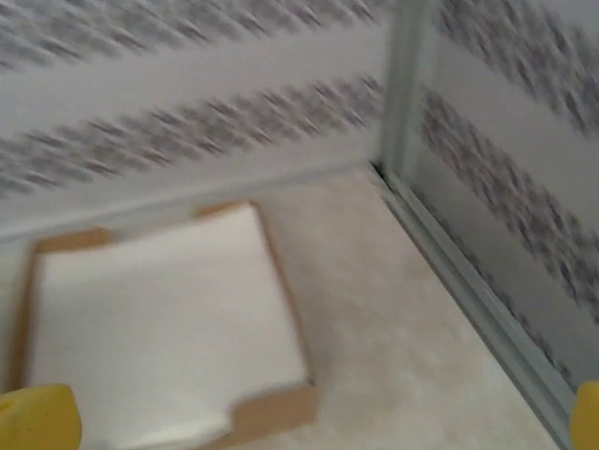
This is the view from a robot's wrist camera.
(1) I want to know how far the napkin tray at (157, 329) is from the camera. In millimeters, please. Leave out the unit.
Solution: 401
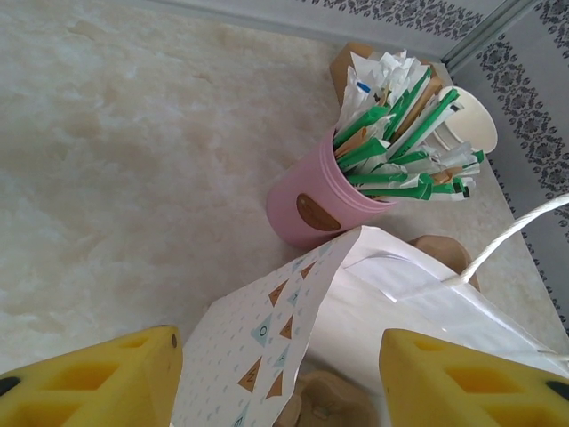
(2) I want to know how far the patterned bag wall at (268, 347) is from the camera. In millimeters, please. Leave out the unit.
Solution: 165
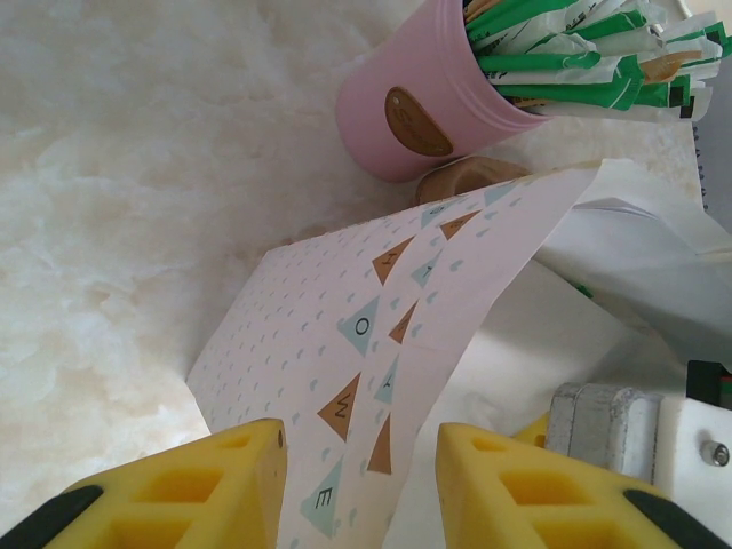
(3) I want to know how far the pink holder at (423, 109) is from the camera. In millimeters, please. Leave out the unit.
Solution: 281
